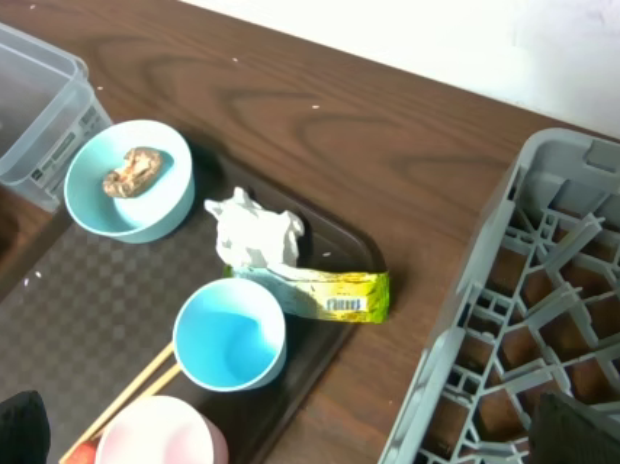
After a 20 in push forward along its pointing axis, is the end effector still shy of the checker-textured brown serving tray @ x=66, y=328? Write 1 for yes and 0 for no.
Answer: 0
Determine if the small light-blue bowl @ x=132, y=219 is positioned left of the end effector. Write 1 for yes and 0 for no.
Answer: 1
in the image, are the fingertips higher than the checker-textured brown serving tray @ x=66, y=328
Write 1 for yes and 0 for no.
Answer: 0
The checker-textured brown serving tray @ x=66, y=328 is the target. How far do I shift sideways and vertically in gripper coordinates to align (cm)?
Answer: left by 20.7 / down by 16.3
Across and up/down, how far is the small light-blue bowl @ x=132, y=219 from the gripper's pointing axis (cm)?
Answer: left by 15.8 / down by 8.5
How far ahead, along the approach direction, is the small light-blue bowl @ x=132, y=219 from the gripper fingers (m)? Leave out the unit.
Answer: 0.363
